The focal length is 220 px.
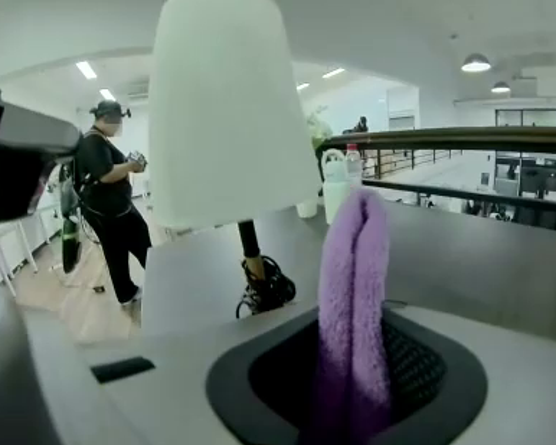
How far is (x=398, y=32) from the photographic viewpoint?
2715mm

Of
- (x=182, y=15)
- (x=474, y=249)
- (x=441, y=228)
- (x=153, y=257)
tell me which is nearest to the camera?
(x=182, y=15)

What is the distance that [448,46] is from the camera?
9.655 feet

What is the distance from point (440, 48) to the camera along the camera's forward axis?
311.3 centimetres

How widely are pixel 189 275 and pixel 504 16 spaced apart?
5.573 metres

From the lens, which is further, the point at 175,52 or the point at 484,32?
the point at 484,32

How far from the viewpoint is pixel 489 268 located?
0.289 metres

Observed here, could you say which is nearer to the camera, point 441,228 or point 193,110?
point 193,110

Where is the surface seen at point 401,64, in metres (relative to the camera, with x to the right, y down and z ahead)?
(2.312, -3.239, 3.189)

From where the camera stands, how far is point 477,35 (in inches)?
85.84

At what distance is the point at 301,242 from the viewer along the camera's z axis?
593 mm

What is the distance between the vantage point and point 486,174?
5.378 metres

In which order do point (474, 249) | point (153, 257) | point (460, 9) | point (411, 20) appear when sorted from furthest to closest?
point (411, 20), point (460, 9), point (153, 257), point (474, 249)

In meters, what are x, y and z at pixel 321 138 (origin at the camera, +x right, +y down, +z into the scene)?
(0.116, -0.236, 0.578)

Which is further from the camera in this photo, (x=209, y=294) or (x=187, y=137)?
(x=209, y=294)

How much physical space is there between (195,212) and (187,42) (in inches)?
4.46

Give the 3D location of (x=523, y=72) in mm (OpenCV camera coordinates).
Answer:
(6299, -3978, 2460)

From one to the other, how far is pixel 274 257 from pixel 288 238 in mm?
101

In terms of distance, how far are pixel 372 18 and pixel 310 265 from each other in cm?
423.0

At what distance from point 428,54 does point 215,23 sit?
589.8cm

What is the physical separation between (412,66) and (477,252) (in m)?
5.127

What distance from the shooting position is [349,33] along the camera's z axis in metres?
2.539

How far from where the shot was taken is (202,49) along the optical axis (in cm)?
12.1
